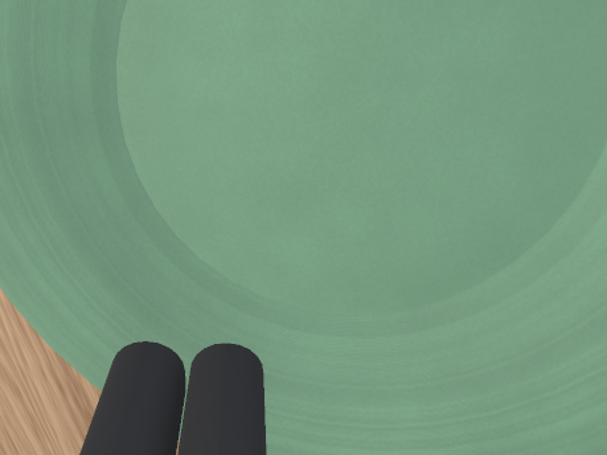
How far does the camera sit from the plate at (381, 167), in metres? 0.130 metres or so.
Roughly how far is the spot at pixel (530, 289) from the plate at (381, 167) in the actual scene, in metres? Roughly 0.046 metres.
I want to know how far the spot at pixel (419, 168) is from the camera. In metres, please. Looks like 0.129 metres.
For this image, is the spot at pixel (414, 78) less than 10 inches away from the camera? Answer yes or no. yes
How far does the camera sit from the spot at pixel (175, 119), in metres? The camera is 0.131 metres from the spot at pixel (175, 119).
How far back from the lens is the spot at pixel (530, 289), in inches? The camera is 5.3 inches from the spot at pixel (530, 289).
